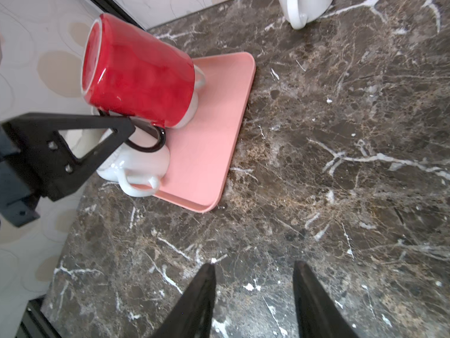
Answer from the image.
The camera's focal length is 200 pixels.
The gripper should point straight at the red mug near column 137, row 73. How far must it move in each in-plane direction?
Shift 11.4cm to the left and 7.0cm up.
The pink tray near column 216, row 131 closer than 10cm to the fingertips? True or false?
false
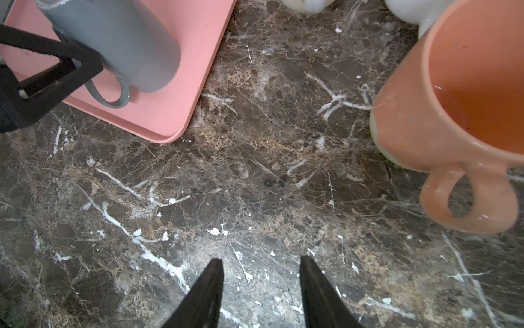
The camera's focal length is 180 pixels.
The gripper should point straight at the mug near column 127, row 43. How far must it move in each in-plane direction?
Shift 13.1cm to the left and 10.5cm up.
